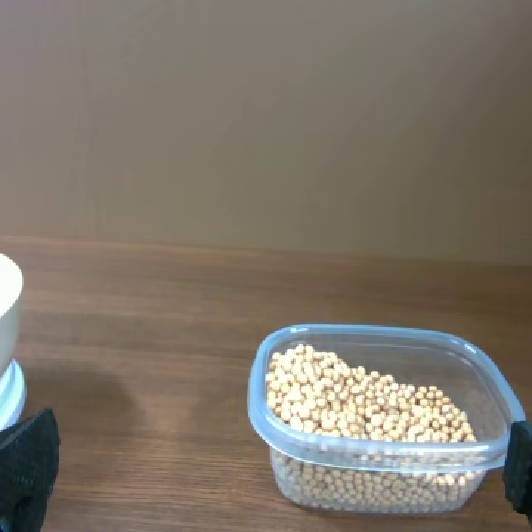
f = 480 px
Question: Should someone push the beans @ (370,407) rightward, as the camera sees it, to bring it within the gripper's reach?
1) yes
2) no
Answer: 2) no

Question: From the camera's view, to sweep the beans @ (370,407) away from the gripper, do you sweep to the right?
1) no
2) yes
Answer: 2) yes

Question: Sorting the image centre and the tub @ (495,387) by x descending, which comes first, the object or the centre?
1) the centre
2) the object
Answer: 2) the object

